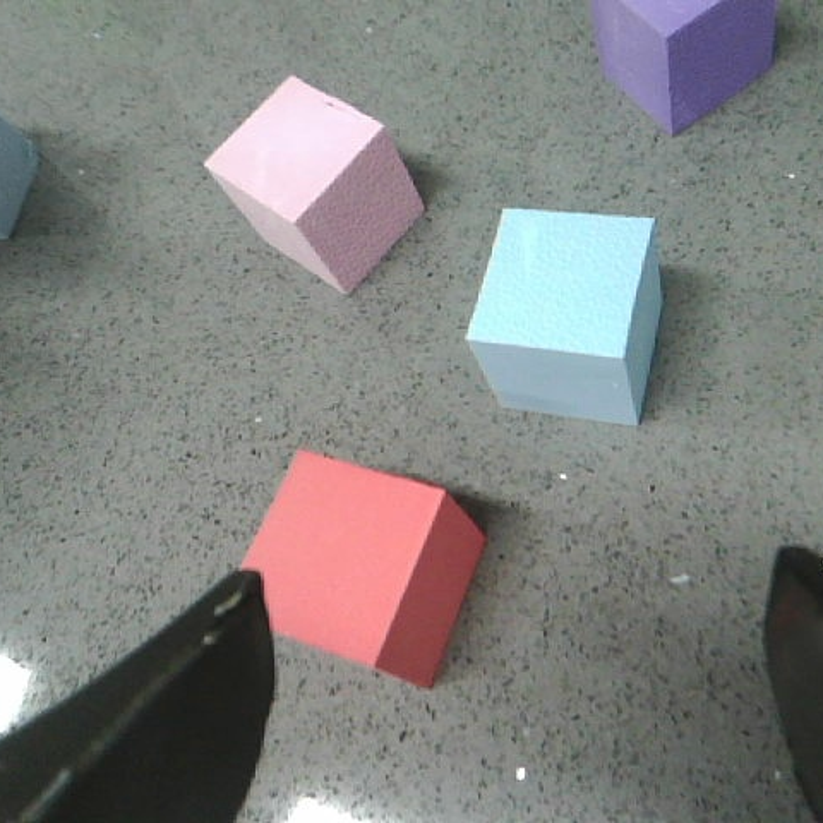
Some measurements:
Which way, up or down in the wrist camera picture, should the jaws move so they point straight at the block at pixel [312, 170]? up
Compute the lateral displacement of the block at pixel [312, 170] from the center of the fingertips. Answer in millimetres. left 90
